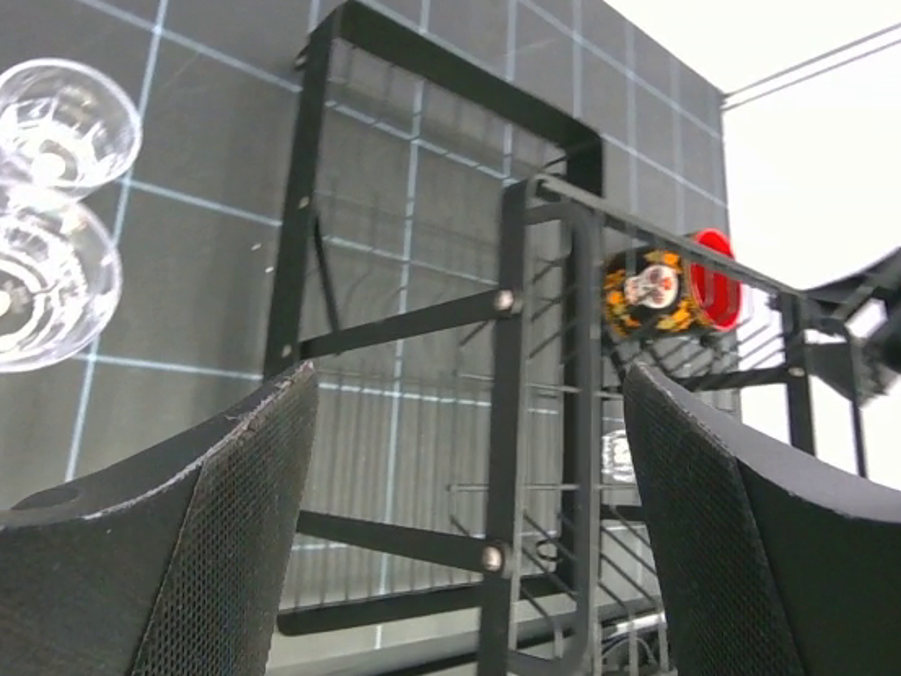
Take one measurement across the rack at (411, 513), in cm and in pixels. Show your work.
True span ~ 34.7 cm
Edge pixels: (268, 327), (809, 387)
Apparent span = sqrt((809 - 268)**2 + (387 - 327)**2) = 544 px
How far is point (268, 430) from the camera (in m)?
0.11
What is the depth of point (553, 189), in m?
0.26
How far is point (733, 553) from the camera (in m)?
0.09
